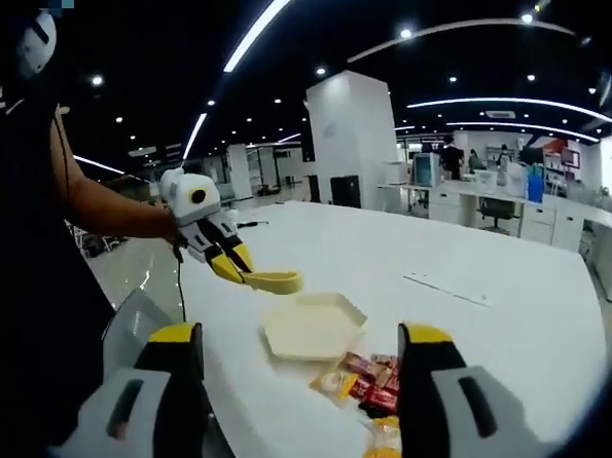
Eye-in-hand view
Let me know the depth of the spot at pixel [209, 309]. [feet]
~1.7 feet.

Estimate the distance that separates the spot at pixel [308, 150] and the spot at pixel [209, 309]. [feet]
~12.9 feet.

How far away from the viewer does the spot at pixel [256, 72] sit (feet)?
~8.8 feet.

